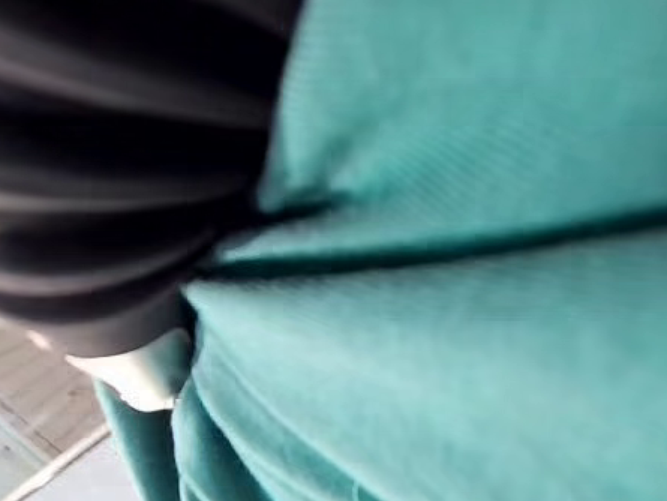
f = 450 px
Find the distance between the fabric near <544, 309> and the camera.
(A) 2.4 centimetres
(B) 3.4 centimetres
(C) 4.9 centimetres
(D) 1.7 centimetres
C

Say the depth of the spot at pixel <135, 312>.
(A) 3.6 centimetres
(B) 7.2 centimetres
B

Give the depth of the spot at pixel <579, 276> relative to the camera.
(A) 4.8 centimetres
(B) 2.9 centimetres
A

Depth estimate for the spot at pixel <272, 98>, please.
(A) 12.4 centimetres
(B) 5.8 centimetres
B

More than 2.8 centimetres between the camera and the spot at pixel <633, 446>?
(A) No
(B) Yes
B

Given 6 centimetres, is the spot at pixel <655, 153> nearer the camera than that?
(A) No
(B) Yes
B

